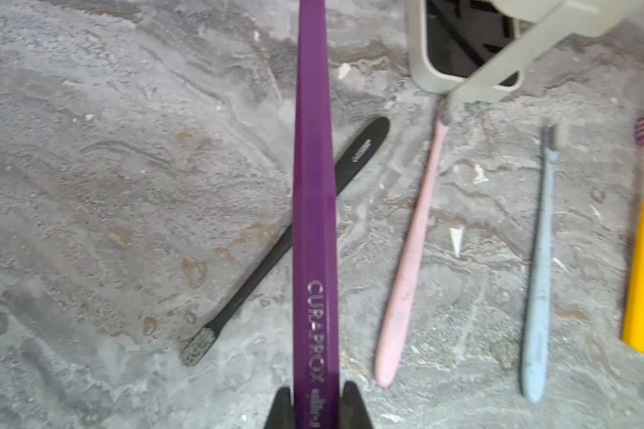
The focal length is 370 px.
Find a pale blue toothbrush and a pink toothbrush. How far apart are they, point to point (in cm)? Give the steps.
Pale blue toothbrush: pixel (536, 330), depth ~ 23.9 cm
Pink toothbrush: pixel (400, 301), depth ~ 22.1 cm
Offset across the image ~ 9.5 cm
Depth offset = 23.9 - 22.1 = 1.8 cm
Straight-line distance = sqrt(offset across the image**2 + depth offset**2) = sqrt(9.5**2 + 1.8**2) = 9.7 cm
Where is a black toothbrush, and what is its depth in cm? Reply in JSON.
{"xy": [368, 141], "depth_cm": 23.8}
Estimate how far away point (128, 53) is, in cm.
22.2
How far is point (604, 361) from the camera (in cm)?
25.6
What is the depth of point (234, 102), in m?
0.231
